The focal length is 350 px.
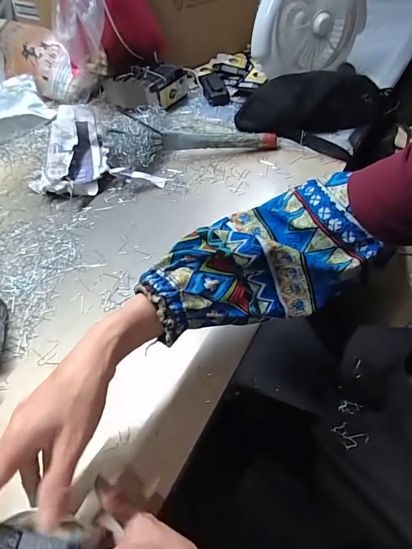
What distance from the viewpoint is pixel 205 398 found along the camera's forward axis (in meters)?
0.380

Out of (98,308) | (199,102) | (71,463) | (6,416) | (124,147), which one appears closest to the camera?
(71,463)

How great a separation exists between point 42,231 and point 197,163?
11.83 inches

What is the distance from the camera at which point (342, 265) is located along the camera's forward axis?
0.305 m

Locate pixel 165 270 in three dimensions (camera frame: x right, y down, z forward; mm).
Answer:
(-38, -4, 317)

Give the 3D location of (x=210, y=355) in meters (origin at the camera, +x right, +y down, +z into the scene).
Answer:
(0.006, 0.097, 0.412)

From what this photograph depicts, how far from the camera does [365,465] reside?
0.489 metres

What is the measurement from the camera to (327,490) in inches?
36.14

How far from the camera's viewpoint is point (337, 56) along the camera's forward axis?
78.8 centimetres

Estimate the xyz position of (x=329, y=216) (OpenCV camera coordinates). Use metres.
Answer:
(0.110, -0.052, 0.308)

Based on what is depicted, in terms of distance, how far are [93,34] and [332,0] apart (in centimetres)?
48.9

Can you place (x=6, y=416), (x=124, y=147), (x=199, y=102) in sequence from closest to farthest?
(x=6, y=416) → (x=124, y=147) → (x=199, y=102)

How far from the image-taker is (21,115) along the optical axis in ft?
2.539

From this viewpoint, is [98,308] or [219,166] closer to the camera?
[98,308]

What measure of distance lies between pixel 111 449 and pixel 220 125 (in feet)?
2.079

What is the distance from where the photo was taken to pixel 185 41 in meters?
0.893

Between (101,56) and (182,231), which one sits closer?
(182,231)

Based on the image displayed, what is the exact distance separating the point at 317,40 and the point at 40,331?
799mm

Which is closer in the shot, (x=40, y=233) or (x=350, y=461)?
(x=350, y=461)

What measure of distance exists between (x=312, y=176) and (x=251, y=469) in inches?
31.68

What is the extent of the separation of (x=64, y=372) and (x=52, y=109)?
78.0 centimetres

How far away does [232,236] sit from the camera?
320 mm

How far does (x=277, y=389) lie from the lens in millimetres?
430
